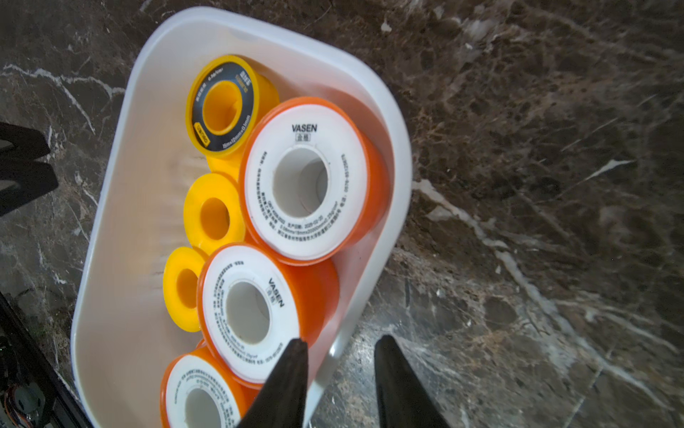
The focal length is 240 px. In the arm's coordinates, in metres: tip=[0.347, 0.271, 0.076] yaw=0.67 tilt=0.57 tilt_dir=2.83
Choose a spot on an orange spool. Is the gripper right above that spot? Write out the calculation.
Orange spool: pixel (203, 398)
Spot straight below the gripper: (342, 349)
Offset right in the image ≈ -0.093 m
Offset up in the image ≈ -0.054 m
Image right, in the arm's axes = (cos(yaw), sin(yaw)) = (cos(0.67), sin(0.67)) = (0.784, 0.621)
Image up, in the arm's axes = (-sin(yaw), cos(yaw)) = (-0.621, 0.784)
Move = offset right * image right + offset up * image up = -0.093 * (0.784, 0.621) + (-0.054) * (-0.621, 0.784) = (-0.039, -0.100) m
Goal = tip + move = (0.347, 0.271) + (-0.039, -0.100) = (0.308, 0.171) m
Distance to move = sqrt((-0.039)^2 + (-0.100)^2) = 0.107 m
Lined up (within 0.02 m)? 0.107 >= 0.02, so no
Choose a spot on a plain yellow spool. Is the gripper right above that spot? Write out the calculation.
Plain yellow spool: pixel (184, 263)
Spot straight below the gripper: (342, 349)
Offset right in the image ≈ -0.133 m
Offset up in the image ≈ 0.016 m
Image right, in the arm's axes = (cos(yaw), sin(yaw)) = (cos(0.67), sin(0.67)) = (0.784, 0.621)
Image up, in the arm's axes = (-sin(yaw), cos(yaw)) = (-0.621, 0.784)
Move = offset right * image right + offset up * image up = -0.133 * (0.784, 0.621) + 0.016 * (-0.621, 0.784) = (-0.114, -0.070) m
Goal = tip + move = (0.347, 0.271) + (-0.114, -0.070) = (0.233, 0.201) m
Distance to move = sqrt((-0.114)^2 + (-0.070)^2) = 0.134 m
Lined up (within 0.02 m)? 0.134 >= 0.02, so no
